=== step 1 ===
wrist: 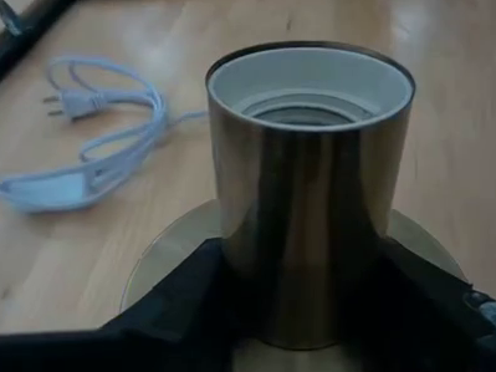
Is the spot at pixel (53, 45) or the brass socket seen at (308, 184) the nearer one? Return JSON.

{"answer": "brass socket seen at (308, 184)"}

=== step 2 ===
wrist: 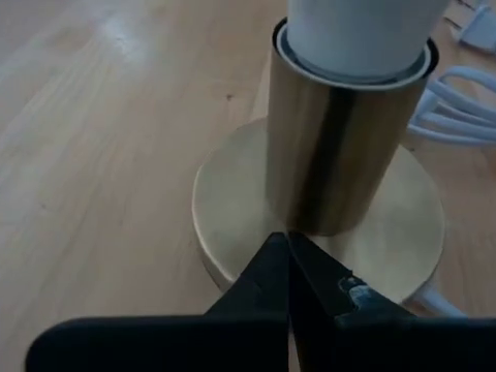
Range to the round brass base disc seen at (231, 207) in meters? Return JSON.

{"answer_m": 0.116}

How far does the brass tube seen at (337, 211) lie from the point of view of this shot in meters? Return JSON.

{"answer_m": 0.099}

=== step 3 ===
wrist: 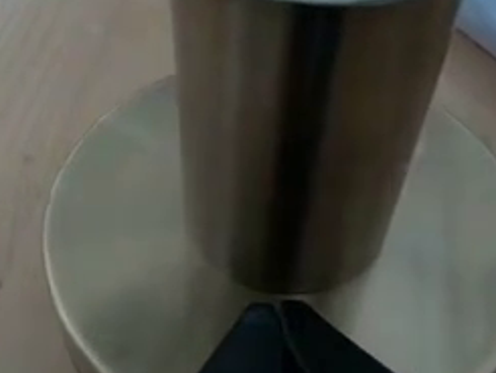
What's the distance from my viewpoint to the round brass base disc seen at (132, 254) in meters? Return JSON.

{"answer_m": 0.110}

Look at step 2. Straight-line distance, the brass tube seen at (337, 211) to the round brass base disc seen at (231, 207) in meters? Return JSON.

{"answer_m": 0.036}

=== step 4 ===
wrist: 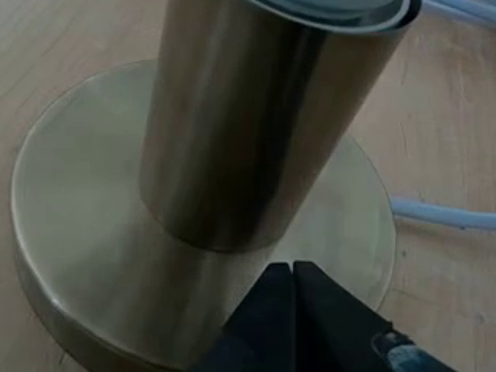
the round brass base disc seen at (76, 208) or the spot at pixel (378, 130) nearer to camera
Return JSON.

{"answer": "round brass base disc seen at (76, 208)"}

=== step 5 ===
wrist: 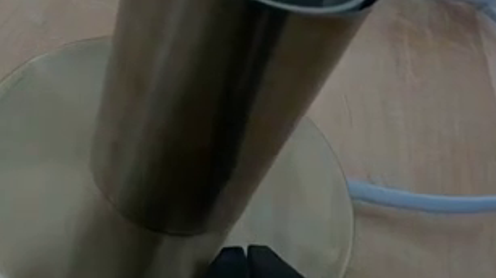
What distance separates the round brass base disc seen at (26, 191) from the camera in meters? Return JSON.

{"answer_m": 0.108}

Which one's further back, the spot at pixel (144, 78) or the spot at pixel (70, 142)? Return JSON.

{"answer": "spot at pixel (70, 142)"}

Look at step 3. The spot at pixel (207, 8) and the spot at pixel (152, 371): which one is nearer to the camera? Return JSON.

{"answer": "spot at pixel (207, 8)"}

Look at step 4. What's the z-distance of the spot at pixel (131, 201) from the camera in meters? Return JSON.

{"answer_m": 0.113}

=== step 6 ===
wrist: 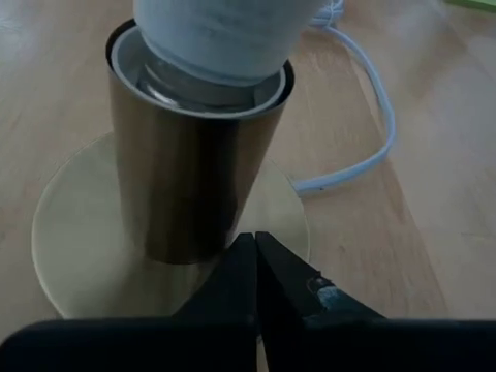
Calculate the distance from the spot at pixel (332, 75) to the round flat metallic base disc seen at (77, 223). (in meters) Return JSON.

{"answer_m": 0.194}

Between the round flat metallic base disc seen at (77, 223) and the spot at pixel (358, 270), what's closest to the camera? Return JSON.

{"answer": "round flat metallic base disc seen at (77, 223)"}

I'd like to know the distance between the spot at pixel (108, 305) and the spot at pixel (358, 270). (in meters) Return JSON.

{"answer_m": 0.099}

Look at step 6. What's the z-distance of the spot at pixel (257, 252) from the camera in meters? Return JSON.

{"answer_m": 0.088}

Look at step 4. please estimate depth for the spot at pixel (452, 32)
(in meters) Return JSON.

{"answer_m": 0.248}

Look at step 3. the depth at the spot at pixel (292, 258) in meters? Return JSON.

{"answer_m": 0.099}

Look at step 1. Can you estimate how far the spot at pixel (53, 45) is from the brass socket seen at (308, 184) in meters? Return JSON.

{"answer_m": 0.485}

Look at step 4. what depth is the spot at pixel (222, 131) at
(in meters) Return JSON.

{"answer_m": 0.085}

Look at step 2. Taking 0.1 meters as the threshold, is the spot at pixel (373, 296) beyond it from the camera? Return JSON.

{"answer": false}

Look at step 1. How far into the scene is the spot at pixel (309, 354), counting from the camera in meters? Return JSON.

{"answer_m": 0.089}

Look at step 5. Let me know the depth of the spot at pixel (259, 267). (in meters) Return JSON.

{"answer_m": 0.091}

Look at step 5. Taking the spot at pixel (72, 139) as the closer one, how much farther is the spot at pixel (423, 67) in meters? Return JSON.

{"answer_m": 0.110}

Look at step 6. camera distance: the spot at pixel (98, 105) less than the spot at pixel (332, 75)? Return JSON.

{"answer": true}

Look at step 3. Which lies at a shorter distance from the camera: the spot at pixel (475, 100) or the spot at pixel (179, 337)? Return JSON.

{"answer": "spot at pixel (179, 337)"}

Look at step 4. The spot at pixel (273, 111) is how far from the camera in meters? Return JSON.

{"answer_m": 0.081}

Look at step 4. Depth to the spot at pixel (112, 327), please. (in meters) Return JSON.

{"answer_m": 0.097}

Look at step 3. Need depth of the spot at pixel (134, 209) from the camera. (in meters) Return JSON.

{"answer_m": 0.116}

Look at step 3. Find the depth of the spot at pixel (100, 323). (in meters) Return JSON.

{"answer_m": 0.103}

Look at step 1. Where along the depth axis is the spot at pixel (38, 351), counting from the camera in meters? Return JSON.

{"answer_m": 0.036}

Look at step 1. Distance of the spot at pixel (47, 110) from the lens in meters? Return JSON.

{"answer_m": 0.375}

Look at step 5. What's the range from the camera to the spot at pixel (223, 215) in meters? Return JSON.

{"answer_m": 0.107}

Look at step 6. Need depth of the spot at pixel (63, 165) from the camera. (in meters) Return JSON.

{"answer_m": 0.132}

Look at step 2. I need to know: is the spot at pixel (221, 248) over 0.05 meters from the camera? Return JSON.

{"answer": true}

